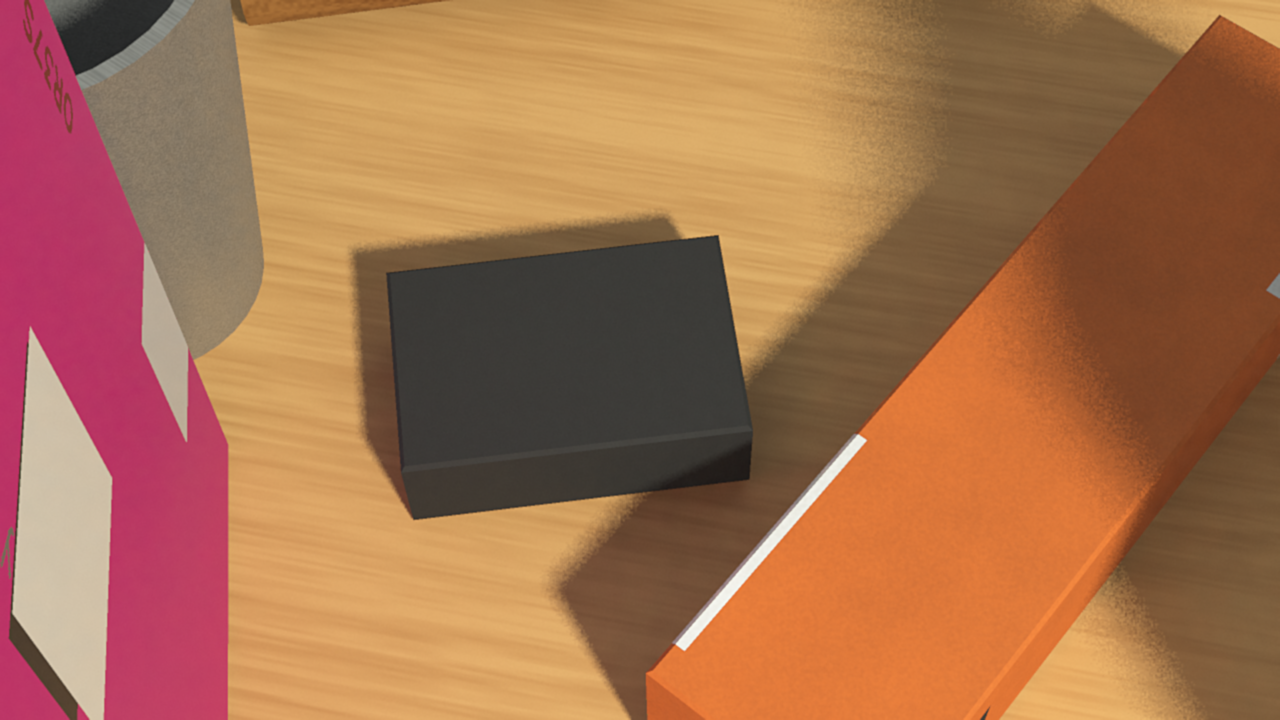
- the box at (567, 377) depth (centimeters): 37
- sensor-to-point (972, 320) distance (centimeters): 35
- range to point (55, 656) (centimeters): 25
